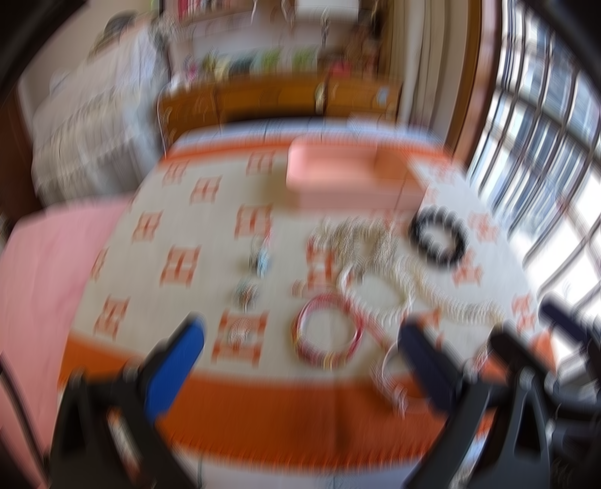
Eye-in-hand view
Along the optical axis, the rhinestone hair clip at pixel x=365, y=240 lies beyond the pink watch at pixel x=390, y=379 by 9.5 cm.
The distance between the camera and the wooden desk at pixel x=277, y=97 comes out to 84.6 cm.
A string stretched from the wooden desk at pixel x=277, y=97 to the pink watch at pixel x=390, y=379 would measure 106.6 cm.
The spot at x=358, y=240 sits 26.4 cm from the camera.
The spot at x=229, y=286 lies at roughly 23.1 cm from the camera.
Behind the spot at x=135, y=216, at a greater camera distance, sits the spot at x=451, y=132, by 36.9 cm.
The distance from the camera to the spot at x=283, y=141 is 43.3 cm.
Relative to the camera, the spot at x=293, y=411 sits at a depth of 15.6 cm.
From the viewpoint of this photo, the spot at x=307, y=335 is 19.8 cm away.
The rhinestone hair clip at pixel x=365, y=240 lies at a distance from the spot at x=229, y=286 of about 16.1 cm.
